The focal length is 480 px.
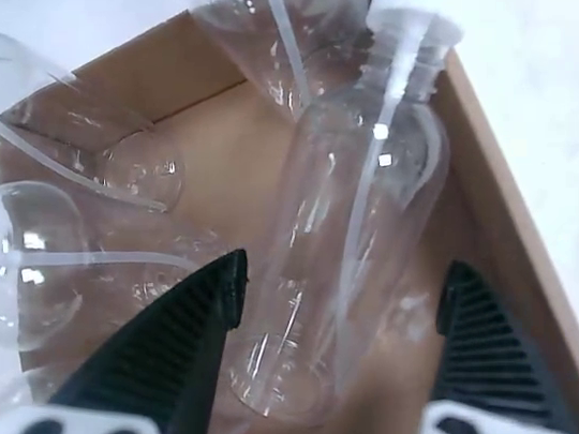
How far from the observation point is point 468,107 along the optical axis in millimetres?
128

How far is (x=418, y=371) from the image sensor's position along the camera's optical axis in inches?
6.81

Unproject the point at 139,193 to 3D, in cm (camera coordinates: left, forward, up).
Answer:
(7.0, 22.7, 1.1)

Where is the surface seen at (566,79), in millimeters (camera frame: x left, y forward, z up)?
(-97, 171, 48)

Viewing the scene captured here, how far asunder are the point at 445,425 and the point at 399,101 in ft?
0.266

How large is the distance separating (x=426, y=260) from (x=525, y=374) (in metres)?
0.090

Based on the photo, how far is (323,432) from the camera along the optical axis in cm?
17.9

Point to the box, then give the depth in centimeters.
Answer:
(242, 164), 21.4 centimeters

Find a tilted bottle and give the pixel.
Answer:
[343,218]

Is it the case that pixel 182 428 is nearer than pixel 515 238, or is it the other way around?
pixel 182 428

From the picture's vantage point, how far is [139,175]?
0.229 meters

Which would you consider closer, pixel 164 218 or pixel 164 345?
pixel 164 345

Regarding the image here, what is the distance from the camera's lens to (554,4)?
177mm

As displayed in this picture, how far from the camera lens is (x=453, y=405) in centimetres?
8.1

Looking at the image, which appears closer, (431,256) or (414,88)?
(414,88)

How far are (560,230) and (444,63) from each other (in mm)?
74

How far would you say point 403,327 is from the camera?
0.583ft

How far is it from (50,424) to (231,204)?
0.142m

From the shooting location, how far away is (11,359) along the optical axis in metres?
0.226
